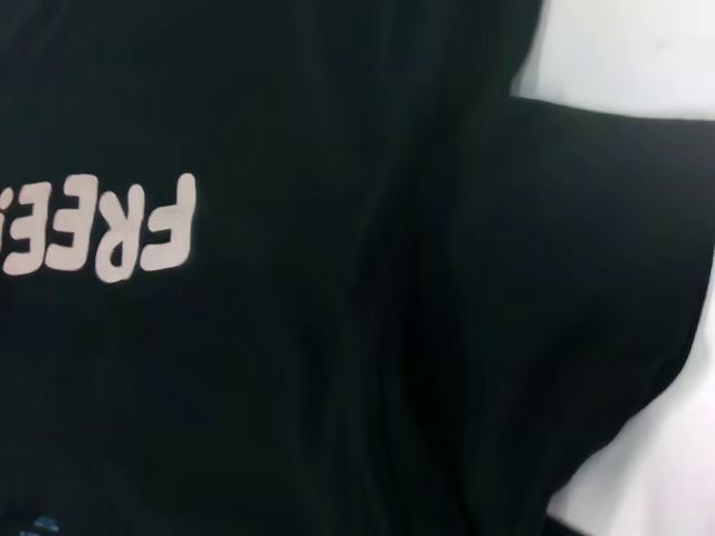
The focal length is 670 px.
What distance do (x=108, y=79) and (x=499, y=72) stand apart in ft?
0.772

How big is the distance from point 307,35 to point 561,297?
169 millimetres

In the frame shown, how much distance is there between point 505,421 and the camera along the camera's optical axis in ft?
0.774

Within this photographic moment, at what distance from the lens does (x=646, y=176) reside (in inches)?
8.92

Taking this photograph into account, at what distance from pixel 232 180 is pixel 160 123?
0.216 feet

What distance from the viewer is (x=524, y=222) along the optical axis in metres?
0.245

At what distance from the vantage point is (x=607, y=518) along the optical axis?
8.48 inches

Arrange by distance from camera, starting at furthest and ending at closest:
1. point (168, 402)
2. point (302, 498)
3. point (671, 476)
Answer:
point (168, 402)
point (302, 498)
point (671, 476)

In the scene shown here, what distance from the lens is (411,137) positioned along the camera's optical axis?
0.896 feet

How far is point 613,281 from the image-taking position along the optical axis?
0.738 ft

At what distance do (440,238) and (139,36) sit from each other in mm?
226

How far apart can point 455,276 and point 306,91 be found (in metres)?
0.116

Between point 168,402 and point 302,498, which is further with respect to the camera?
point 168,402

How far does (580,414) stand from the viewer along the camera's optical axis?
22.4cm

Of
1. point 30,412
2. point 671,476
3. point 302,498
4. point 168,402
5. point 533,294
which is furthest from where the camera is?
point 30,412

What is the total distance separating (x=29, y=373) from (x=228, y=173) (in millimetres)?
165

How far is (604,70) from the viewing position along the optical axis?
240 mm

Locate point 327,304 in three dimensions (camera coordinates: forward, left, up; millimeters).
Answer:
(281, 15, -14)

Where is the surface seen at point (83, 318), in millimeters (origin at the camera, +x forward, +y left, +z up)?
(360, 148, -25)

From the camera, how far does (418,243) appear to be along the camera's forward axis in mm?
264

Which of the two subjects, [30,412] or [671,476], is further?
[30,412]

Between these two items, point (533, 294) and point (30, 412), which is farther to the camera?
point (30, 412)

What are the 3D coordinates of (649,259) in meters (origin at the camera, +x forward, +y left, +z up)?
(0.221, -0.092, 0.004)
